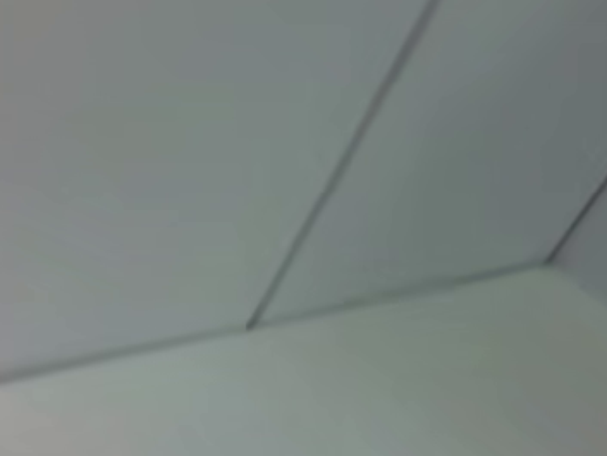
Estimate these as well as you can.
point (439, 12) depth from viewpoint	52.2 cm.
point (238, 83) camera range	44.7 cm.
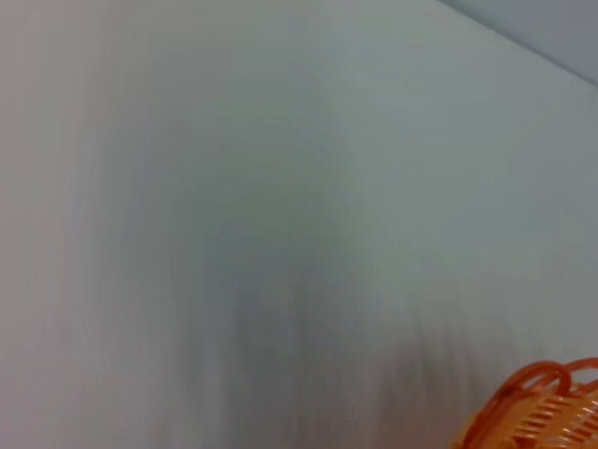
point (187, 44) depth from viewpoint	25.4 cm.
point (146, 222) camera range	20.9 cm.
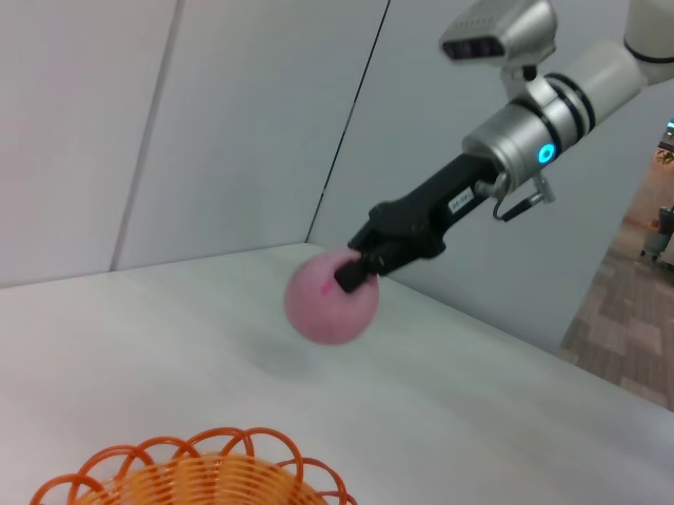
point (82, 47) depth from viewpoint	48.3 cm.
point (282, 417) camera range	46.9 cm.
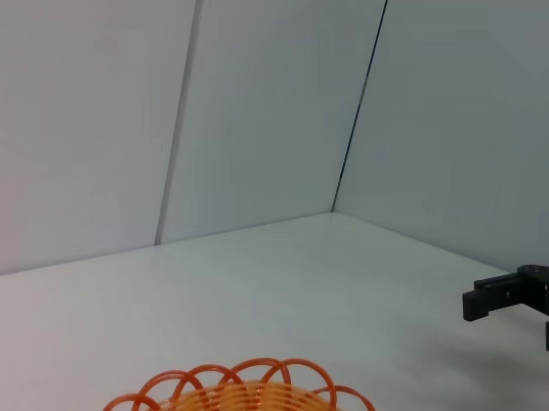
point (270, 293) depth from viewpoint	60.0 cm.
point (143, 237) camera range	64.3 cm.
